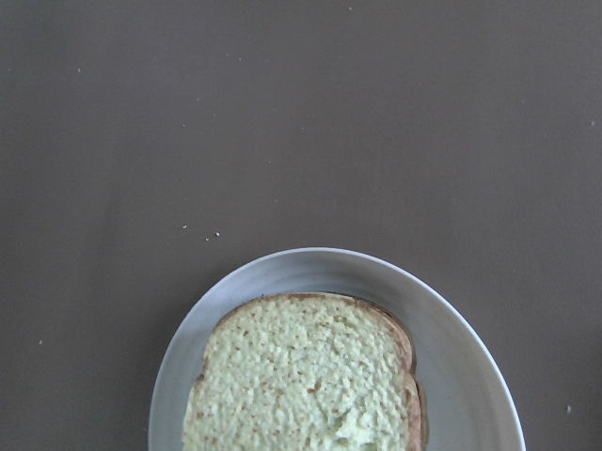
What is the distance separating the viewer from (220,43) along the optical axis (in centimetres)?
33.4

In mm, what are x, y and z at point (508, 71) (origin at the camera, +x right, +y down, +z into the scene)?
(119, -88, 250)

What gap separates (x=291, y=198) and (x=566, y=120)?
16.3cm

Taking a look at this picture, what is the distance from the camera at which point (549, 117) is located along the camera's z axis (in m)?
0.24

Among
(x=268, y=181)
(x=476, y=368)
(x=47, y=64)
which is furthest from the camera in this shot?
(x=47, y=64)

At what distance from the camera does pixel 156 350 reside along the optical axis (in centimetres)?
30.2

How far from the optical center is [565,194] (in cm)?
22.7

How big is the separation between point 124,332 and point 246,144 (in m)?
0.16

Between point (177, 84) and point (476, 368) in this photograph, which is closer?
point (476, 368)

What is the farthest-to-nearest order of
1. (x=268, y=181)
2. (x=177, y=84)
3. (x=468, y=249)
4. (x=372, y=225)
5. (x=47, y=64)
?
(x=47, y=64) → (x=177, y=84) → (x=268, y=181) → (x=372, y=225) → (x=468, y=249)

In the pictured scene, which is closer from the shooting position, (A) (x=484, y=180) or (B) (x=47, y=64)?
(A) (x=484, y=180)

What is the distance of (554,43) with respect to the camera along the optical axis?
24.3 cm

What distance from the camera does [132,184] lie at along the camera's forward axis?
0.34m

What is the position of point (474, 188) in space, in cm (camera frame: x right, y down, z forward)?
(9.7, -2.0, 24.4)

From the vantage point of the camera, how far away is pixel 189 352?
0.875 feet

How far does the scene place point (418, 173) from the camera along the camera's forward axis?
258mm

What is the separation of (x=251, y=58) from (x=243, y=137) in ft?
0.20

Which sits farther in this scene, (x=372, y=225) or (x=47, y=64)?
(x=47, y=64)

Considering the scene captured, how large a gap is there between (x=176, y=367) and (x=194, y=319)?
0.105ft

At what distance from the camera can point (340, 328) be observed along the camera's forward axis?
20.9cm

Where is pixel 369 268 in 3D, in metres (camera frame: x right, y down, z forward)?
(0.036, 0.024, 0.233)

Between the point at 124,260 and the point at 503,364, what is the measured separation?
0.863 ft

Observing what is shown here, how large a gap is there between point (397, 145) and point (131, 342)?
0.752 ft
